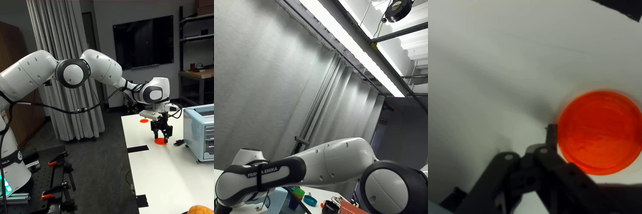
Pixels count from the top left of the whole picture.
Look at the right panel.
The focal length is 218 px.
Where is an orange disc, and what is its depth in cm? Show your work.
Location: (601, 119)
Edge pixels: (601, 90), (601, 175)
Span in the image = 175 - 90 = 85 px
True span ≈ 6.3 cm
Depth = focal length * true span / span in the image = 218 * 6.3 / 85 = 16.2 cm
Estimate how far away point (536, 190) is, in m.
0.121
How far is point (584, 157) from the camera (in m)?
0.162
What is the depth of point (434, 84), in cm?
16.8
